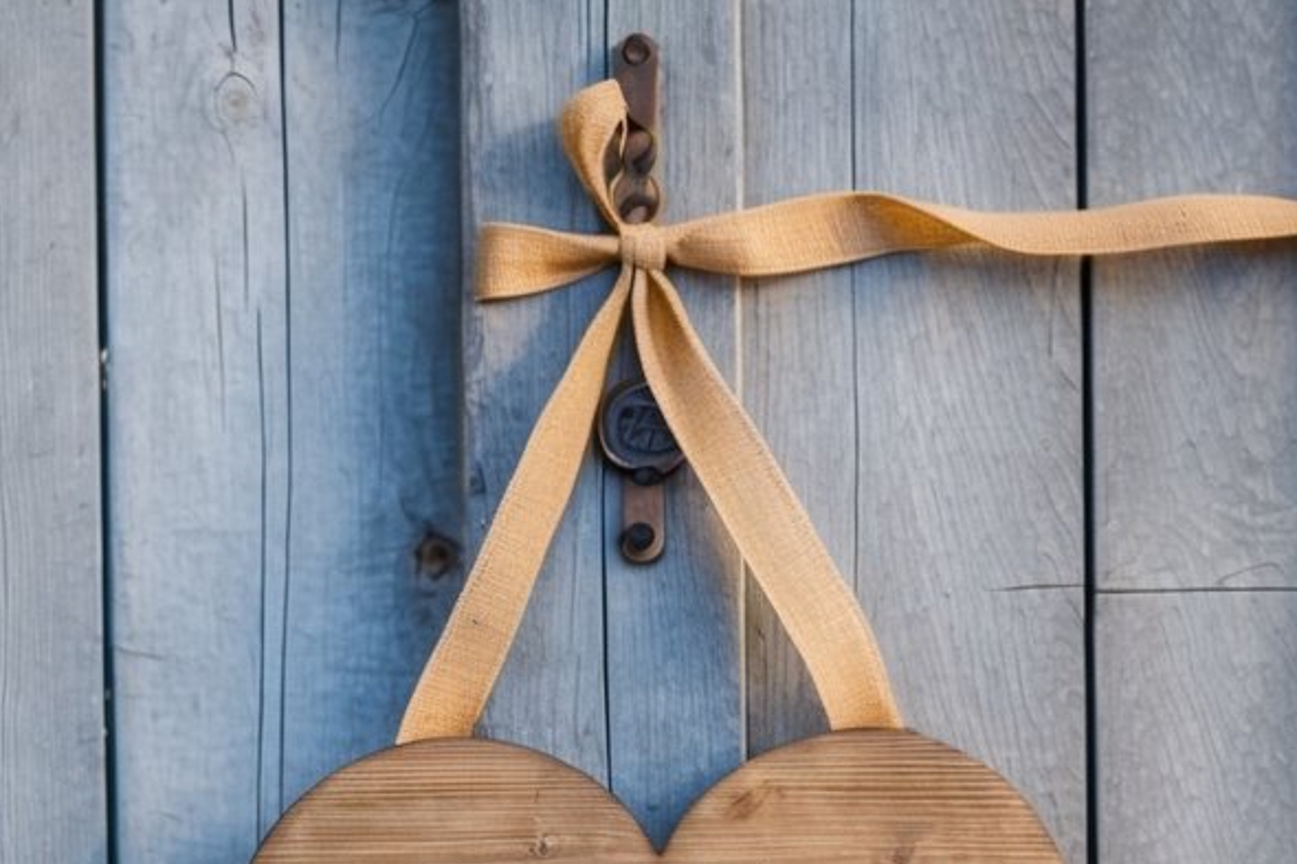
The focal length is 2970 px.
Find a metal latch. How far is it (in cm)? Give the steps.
Position in the image: (629, 390)
Edge pixels: (634, 31), (638, 566)
Apparent span = √((638 − 634)² + (566 − 31)²) = 535 px
True span ≈ 20.7 cm
Distance = focal length × true span / apparent span = 2970 × 20.7 / 535 = 114.9 cm
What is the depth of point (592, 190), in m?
1.136
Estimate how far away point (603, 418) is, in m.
1.150
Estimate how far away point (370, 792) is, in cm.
112.1
